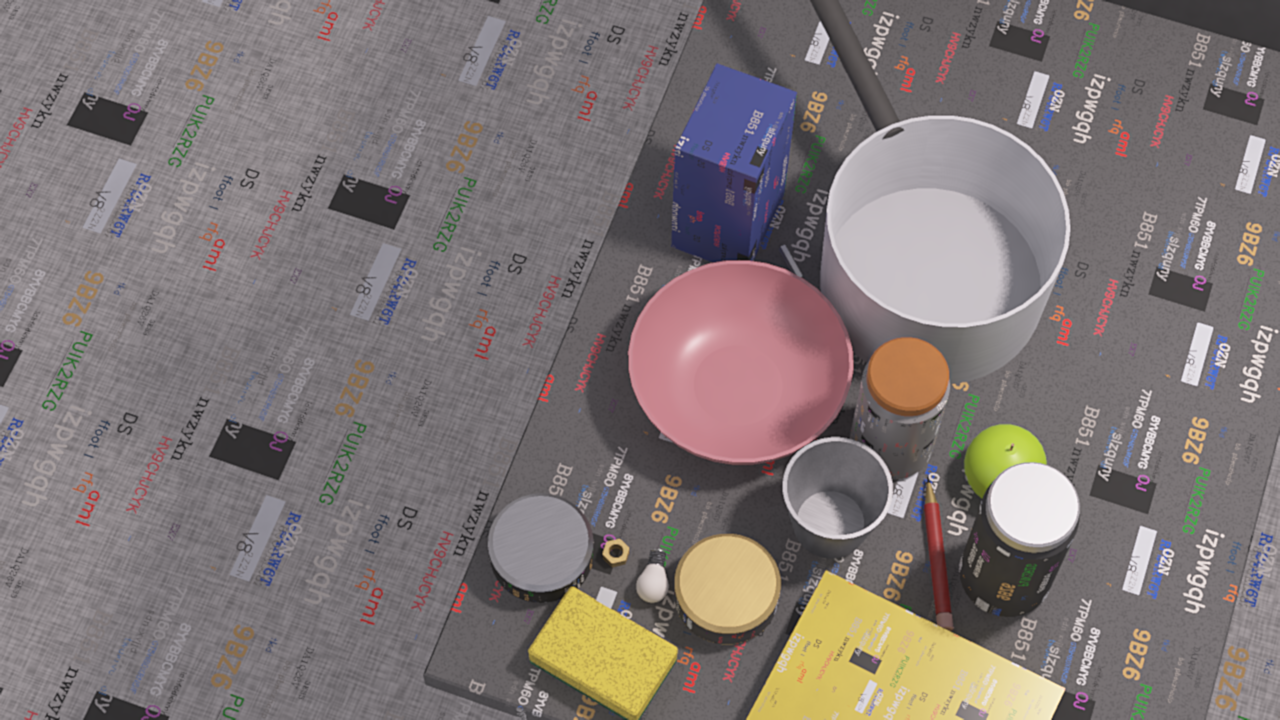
Q1. Does point (364, 327) appear deeper in the image than the box seen at (731, 166)? Answer in JSON.
A1. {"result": true}

Q2. How far back from the lens is the cup seen at (836, 495)? Use m. Answer in JSON.
A2. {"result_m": 1.93}

Q3. please estimate depth for point (996, 575)
Use m. Answer in JSON.
A3. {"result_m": 1.82}

